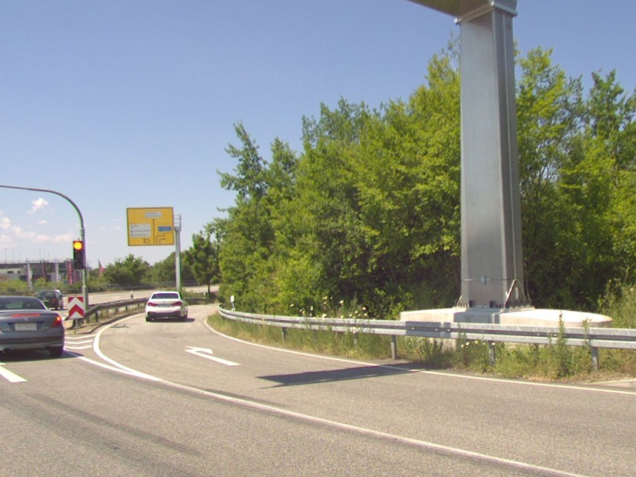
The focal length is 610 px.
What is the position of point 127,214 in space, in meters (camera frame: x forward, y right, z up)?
(58.18, -17.64, 2.09)

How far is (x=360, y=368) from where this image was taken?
11866 mm

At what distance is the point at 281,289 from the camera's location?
2235 centimetres

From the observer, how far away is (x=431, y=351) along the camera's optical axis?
42.3ft

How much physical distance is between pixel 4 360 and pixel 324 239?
8.63m

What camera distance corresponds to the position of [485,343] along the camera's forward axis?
35.7 feet

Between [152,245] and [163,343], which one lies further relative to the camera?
[152,245]

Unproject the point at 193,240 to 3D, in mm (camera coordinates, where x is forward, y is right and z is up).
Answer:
(70346, -13997, -254)

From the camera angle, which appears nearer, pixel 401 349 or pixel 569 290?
pixel 401 349

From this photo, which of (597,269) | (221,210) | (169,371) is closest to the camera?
(169,371)

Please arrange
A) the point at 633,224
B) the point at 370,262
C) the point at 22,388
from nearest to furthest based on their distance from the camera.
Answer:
the point at 22,388
the point at 633,224
the point at 370,262

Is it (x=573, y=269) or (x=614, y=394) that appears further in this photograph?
(x=573, y=269)

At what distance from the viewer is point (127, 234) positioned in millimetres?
58091

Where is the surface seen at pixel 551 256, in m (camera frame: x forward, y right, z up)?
(17.39, 6.81, -0.49)

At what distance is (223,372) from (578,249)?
439 inches

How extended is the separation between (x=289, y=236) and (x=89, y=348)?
13.3 meters

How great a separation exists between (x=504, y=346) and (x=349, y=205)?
898cm

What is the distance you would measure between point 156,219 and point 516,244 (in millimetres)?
48910

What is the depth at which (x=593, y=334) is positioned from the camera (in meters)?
9.58

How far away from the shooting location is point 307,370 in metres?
11.4

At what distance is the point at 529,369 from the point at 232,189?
24715mm

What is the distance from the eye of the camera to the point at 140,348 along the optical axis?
16.6m

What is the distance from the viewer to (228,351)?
15692 millimetres
